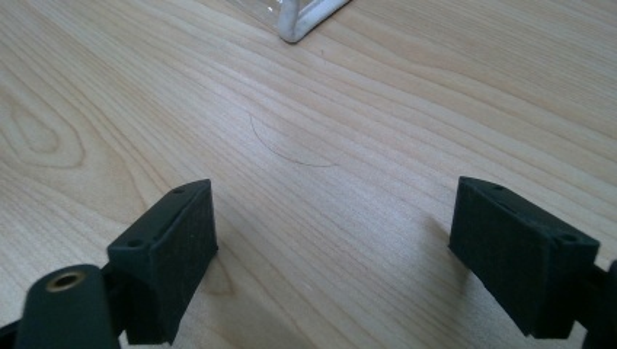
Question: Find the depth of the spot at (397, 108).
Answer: about 13.6 cm

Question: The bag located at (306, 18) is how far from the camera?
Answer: about 15.6 cm

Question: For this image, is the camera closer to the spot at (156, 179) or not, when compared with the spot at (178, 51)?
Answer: yes

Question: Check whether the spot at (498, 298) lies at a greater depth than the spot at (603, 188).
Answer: no

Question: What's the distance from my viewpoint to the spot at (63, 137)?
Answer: about 12.9 cm

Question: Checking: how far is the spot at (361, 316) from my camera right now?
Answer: about 9.8 cm

